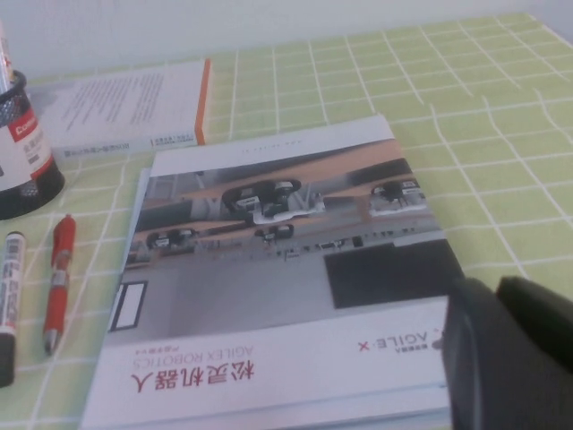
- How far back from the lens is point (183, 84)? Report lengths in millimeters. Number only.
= 605
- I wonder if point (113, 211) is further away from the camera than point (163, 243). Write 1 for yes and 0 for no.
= 1
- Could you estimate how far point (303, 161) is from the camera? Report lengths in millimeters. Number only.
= 450
